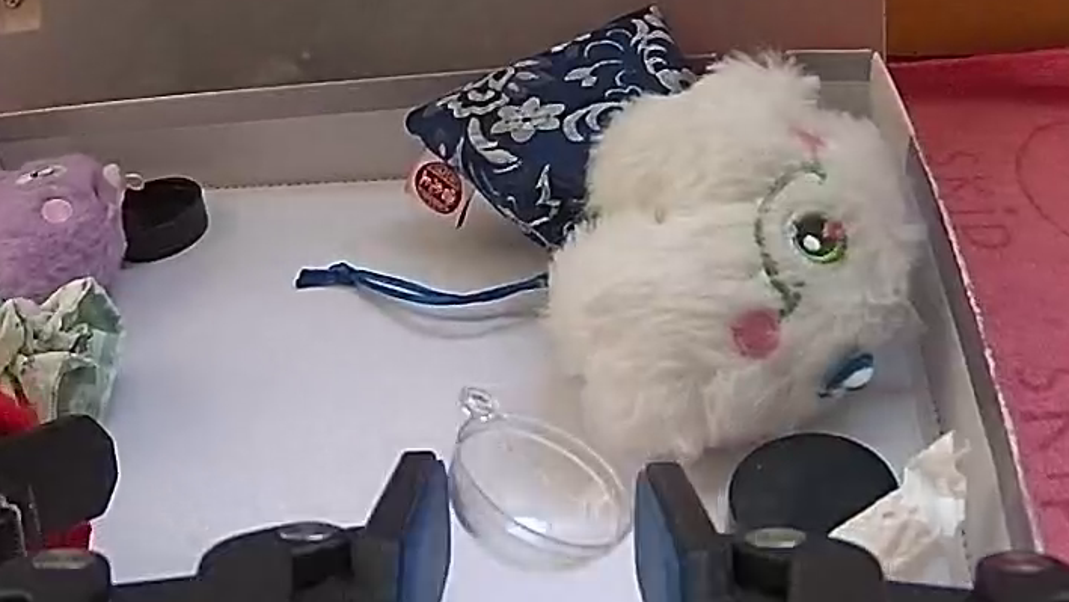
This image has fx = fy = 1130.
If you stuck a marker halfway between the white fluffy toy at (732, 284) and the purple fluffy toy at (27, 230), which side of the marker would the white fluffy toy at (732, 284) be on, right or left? right
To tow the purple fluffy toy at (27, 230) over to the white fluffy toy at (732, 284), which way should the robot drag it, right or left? right
